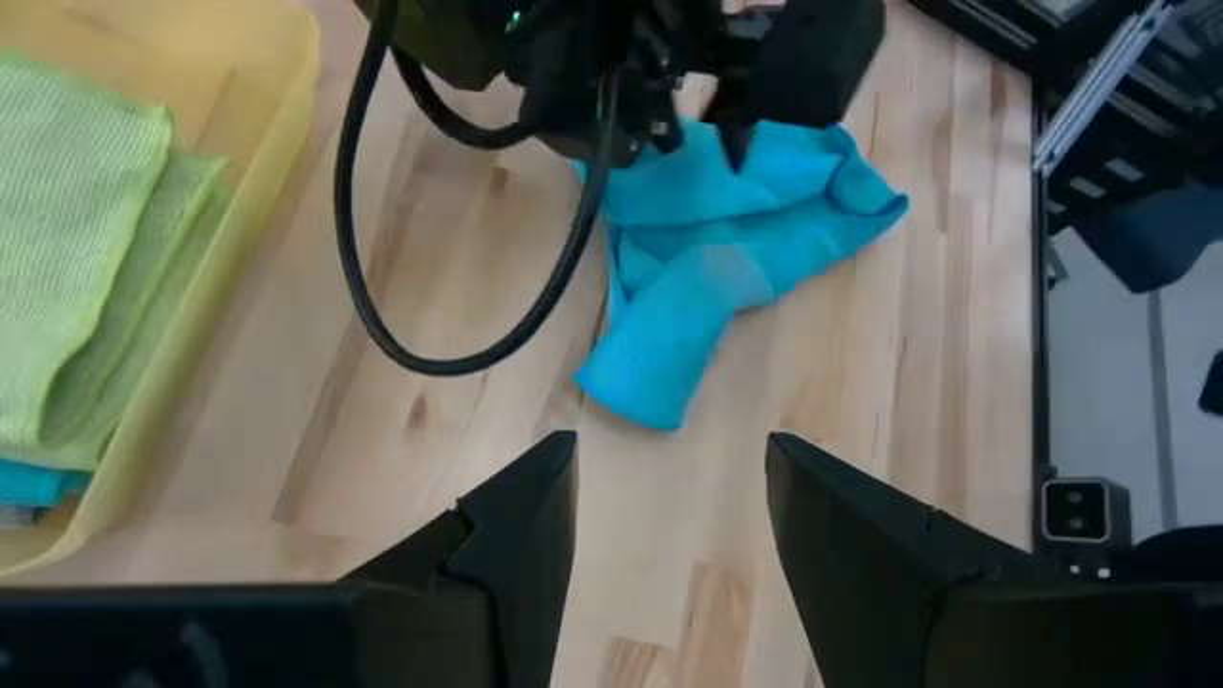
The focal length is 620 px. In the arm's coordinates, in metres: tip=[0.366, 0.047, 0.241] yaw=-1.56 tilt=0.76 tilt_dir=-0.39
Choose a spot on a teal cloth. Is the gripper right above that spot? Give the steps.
Teal cloth: at (21, 476)
Where the gripper would land: (479, 532)
Error right in the image ~ -0.174 m
Error up in the image ~ 0.013 m
Image right, in the arm's axes = (cos(yaw), sin(yaw)) = (cos(-1.56), sin(-1.56)) = (0.011, -1.000)
Image up, in the arm's axes = (-sin(yaw), cos(yaw)) = (1.000, 0.011)
Move = error right * image right + error up * image up = -0.174 * (0.011, -1.000) + 0.013 * (1.000, 0.011) = (0.011, 0.174) m
New position = tip + move = (0.366, 0.047) + (0.011, 0.174) = (0.377, 0.221) m
Distance to move = sqrt(0.011**2 + 0.174**2) = 0.174 m
Lined up (within 0.02 m)? 0.174 >= 0.02, so no
